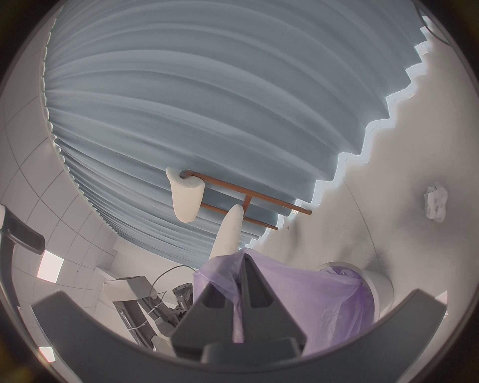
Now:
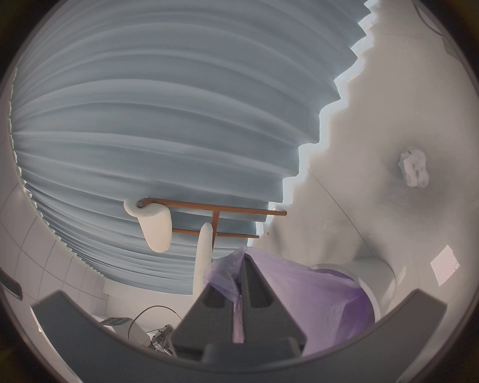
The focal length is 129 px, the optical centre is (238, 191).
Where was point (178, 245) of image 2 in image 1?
[201, 219]
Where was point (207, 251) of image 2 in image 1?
[236, 230]
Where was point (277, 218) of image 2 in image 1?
[300, 216]
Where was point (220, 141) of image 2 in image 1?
[269, 132]
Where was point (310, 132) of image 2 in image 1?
[354, 143]
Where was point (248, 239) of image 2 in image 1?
[267, 229]
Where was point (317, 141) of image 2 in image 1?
[359, 153]
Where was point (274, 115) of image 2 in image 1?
[325, 119]
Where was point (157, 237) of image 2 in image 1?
[185, 208]
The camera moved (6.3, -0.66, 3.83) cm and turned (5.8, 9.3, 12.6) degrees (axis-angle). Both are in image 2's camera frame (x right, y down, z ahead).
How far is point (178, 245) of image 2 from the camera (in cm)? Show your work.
Same point in image 1: (201, 219)
Lens distortion: too large to triangulate
Estimated depth ≈ 89.3 cm
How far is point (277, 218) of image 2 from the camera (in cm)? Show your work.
Same point in image 1: (300, 216)
Lens distortion: small
With the camera's turn undone = (300, 216) rotated by (-5.8, -9.3, -12.6) degrees = (282, 216)
Disparity in x = 282 - 277 = 5 px, too small to triangulate
Estimated depth ≈ 75.6 cm
